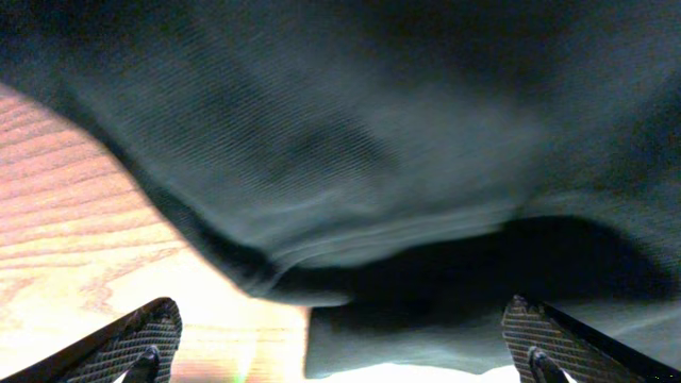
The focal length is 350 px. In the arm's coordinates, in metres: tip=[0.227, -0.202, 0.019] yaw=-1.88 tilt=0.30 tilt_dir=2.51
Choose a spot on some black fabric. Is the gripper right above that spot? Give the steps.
Black fabric: pixel (405, 155)
Spot straight below the gripper: (350, 229)
Gap right in the image ≈ 0.015 m
Gap up in the image ≈ 0.033 m
Image right, in the arm's axes = (cos(yaw), sin(yaw)) = (cos(-1.88), sin(-1.88)) = (-0.304, -0.953)
Image up, in the arm's axes = (-sin(yaw), cos(yaw)) = (0.953, -0.304)
Move = gap right × image right + gap up × image up = 0.015 × (-0.304, -0.953) + 0.033 × (0.953, -0.304) = (0.027, -0.024) m
Goal = tip + move = (0.227, -0.202) + (0.027, -0.024) = (0.254, -0.226) m
Distance to move = √(0.027² + (-0.024)²) = 0.036 m
Lined up (within 0.02 m)? 0.036 ≥ 0.02, so no
